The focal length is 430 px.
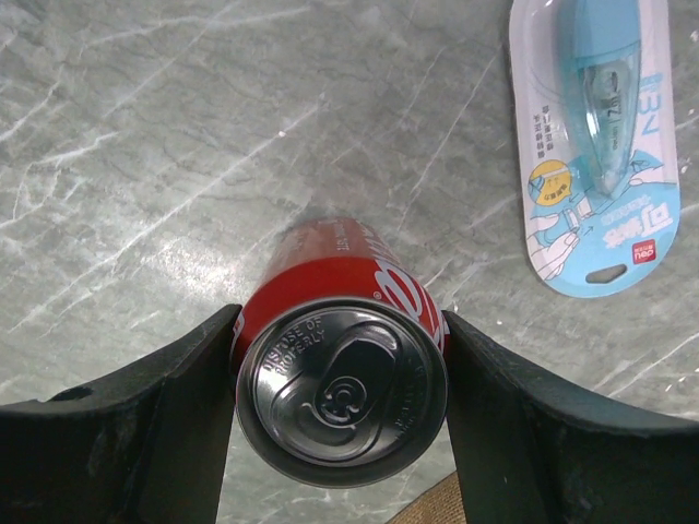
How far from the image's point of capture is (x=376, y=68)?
0.626 ft

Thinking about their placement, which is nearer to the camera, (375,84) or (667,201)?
(375,84)

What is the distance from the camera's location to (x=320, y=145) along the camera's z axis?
200 millimetres

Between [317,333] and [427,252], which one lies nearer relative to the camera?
[317,333]

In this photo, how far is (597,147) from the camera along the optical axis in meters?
0.198

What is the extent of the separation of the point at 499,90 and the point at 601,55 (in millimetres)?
43

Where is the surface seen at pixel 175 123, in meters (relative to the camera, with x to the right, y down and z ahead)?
(-0.079, -0.064, 0.194)

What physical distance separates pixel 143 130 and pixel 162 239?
52 millimetres

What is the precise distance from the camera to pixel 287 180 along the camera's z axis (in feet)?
0.671

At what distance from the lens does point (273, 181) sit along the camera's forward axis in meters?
0.204

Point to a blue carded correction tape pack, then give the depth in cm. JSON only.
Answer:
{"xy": [595, 141], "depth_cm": 19.8}

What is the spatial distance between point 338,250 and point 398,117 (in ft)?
0.325

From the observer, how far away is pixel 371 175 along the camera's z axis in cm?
20.6

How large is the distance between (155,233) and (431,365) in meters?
0.165

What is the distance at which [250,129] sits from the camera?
19.6 cm

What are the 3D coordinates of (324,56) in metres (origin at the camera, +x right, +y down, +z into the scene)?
(-0.010, -0.092, 0.188)

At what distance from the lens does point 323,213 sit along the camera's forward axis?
210 millimetres

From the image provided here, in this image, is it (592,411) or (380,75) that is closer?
(592,411)

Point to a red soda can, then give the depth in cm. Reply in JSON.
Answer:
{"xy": [341, 372], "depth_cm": 10.2}
